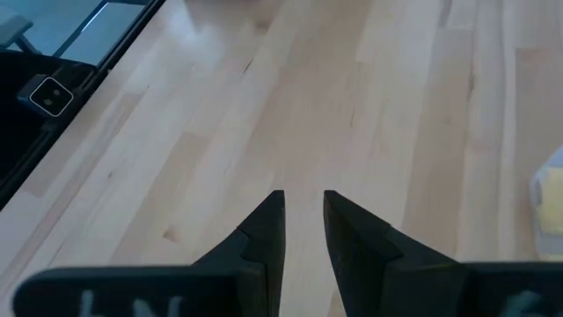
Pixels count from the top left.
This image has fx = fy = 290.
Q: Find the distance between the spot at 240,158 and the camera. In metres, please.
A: It's 0.342 m away.
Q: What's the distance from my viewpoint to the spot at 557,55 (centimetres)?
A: Depth: 33.8 cm.
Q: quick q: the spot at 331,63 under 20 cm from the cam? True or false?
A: False.
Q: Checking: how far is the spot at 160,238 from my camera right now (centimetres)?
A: About 31.2 cm from the camera.
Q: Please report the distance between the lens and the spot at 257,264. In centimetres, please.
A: Its depth is about 5.6 cm.
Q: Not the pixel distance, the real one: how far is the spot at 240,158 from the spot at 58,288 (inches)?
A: Roughly 12.2 in.
